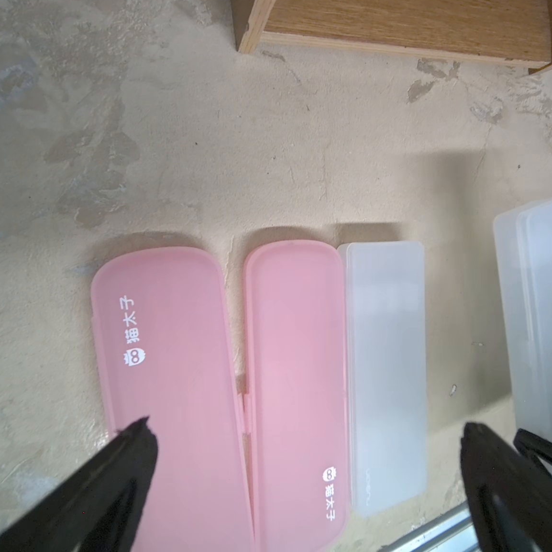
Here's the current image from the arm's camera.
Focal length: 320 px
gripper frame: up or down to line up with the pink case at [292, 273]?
Down
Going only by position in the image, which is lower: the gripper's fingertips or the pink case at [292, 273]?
The gripper's fingertips
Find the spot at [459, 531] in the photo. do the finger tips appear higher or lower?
Higher
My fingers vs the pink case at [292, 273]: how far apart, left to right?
1.5 cm to the left
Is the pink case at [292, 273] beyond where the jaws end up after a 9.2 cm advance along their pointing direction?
Yes
